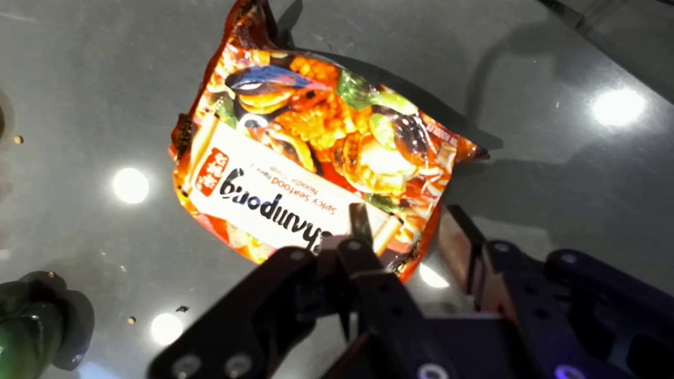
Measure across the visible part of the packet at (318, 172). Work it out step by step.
Physical size ≈ 15.4 cm
Opposite edges: (200, 91), (427, 246)
Size in the image = sqrt((427 - 200)^2 + (246 - 91)^2) = 275 px
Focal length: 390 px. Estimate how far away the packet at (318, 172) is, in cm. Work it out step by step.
Depth = focal length * physical size / size in the image = 390 * 15.4 / 275 = 21.8 cm
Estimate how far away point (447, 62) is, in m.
0.229
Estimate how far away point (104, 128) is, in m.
0.282
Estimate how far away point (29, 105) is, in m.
0.291
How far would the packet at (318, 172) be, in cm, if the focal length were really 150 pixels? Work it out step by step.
Depth = focal length * physical size / size in the image = 150 * 15.4 / 275 = 8.4 cm
